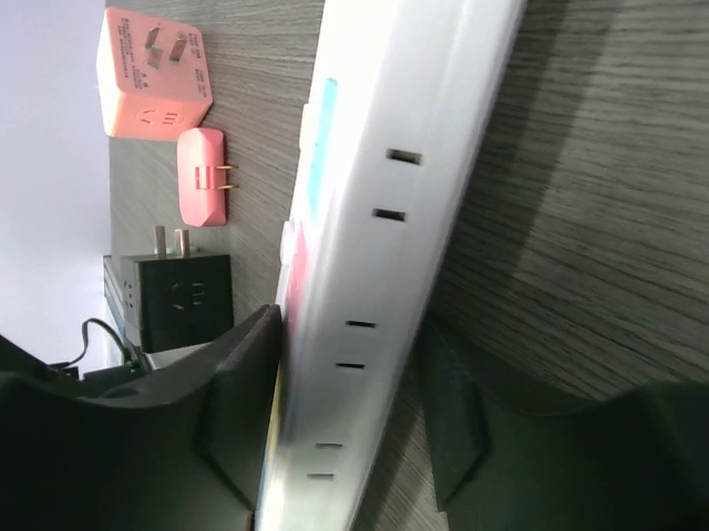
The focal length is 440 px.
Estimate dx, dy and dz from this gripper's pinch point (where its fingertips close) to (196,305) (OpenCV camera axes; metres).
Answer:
(-0.101, 0.009, 0.132)

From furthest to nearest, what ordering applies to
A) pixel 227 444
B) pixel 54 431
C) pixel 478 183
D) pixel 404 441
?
1. pixel 404 441
2. pixel 478 183
3. pixel 227 444
4. pixel 54 431

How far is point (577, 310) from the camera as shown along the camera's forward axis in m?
0.11

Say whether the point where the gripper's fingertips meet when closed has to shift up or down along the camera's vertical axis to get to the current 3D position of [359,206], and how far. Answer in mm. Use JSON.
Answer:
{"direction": "up", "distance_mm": 31}

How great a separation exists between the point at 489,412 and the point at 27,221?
2.596 ft

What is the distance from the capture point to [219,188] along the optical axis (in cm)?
28.0

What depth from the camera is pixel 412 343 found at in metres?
0.12

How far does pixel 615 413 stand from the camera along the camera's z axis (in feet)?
0.13

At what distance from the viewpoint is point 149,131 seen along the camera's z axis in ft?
0.98

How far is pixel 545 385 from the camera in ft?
0.27

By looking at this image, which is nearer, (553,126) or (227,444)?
(227,444)

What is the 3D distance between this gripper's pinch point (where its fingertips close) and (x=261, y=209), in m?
0.12

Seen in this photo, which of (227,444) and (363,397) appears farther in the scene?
(363,397)

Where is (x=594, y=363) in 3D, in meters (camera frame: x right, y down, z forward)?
(0.060, 0.025, 0.109)

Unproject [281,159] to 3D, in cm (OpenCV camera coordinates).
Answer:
(-3.9, -5.5, 22.6)

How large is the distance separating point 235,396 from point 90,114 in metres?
0.71

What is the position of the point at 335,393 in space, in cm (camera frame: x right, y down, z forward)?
(-0.6, 3.6, 12.2)

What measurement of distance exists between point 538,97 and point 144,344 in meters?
0.25

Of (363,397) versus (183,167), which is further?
(183,167)

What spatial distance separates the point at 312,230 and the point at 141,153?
1.444 feet

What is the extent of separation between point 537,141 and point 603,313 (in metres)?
0.05

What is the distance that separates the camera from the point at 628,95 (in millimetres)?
97

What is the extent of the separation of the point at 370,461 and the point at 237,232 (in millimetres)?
184

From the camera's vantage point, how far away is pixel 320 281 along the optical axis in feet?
0.35

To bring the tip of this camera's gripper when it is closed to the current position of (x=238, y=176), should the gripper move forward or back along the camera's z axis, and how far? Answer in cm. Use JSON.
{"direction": "forward", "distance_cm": 12.1}

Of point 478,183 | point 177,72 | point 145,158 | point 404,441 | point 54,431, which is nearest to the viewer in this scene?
point 54,431

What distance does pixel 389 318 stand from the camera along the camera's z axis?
0.370 ft
